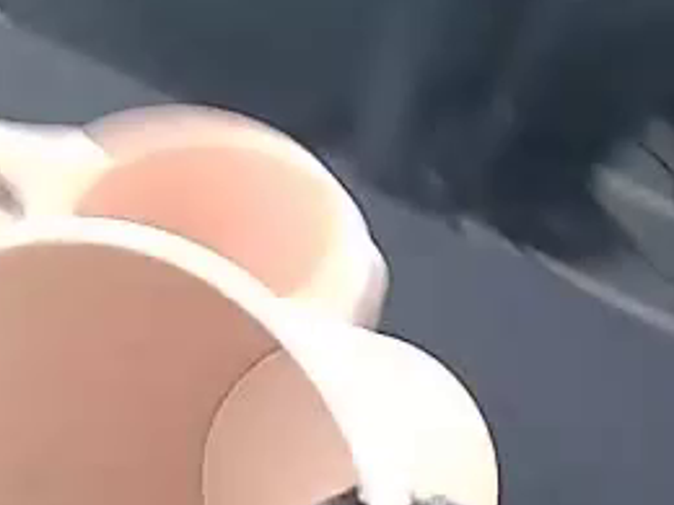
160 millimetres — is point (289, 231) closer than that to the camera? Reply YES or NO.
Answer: NO
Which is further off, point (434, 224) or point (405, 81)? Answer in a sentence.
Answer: Between point (434, 224) and point (405, 81), the one lying at greater depth is point (405, 81).
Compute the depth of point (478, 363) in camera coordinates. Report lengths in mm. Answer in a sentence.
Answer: The estimated depth of point (478, 363) from the camera is 485 millimetres.
